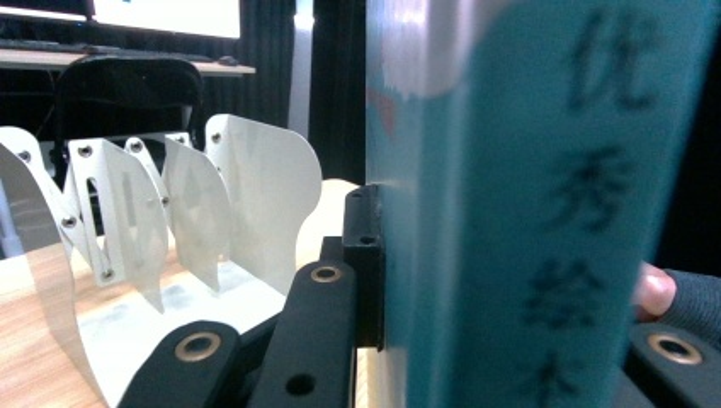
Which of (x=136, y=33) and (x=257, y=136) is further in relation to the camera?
(x=136, y=33)

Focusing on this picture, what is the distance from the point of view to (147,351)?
0.298 m

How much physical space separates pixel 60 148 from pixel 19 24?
68.0 cm

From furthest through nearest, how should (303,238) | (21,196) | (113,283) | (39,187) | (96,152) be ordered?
(303,238) > (113,283) > (96,152) > (21,196) > (39,187)

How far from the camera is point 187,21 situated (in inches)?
64.05

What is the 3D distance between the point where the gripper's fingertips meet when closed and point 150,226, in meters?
0.242

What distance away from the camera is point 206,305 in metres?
0.358

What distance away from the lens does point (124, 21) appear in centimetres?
147.7

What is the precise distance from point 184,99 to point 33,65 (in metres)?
0.407

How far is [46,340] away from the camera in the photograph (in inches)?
11.74

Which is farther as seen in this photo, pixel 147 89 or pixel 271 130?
pixel 147 89

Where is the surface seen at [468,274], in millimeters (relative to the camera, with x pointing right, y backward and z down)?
(13, -43, 8)

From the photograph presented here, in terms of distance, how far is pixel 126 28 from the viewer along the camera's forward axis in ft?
5.071

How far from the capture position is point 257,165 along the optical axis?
36.3 cm

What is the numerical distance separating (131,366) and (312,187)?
198 millimetres

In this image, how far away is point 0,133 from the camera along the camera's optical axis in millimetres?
245

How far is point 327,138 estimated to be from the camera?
5.135 ft

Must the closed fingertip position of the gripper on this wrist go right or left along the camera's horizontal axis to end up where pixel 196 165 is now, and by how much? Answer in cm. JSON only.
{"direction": "left", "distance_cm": 14.9}

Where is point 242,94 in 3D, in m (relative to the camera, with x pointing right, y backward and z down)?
(-0.687, -2.140, -0.640)

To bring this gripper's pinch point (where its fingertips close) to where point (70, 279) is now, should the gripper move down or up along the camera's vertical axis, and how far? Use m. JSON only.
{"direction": "down", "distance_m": 0.032}

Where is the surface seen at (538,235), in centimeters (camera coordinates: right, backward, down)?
(2.0, -4.1, 0.3)

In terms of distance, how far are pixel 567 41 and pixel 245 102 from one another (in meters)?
2.330

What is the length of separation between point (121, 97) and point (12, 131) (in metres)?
1.009

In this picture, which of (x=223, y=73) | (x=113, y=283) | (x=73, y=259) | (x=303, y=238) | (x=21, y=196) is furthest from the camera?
(x=223, y=73)

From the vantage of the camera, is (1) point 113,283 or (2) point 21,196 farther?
(1) point 113,283

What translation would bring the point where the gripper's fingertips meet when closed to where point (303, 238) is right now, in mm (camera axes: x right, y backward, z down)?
(-88, -394, 40)

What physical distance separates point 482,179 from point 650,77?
0.019 metres
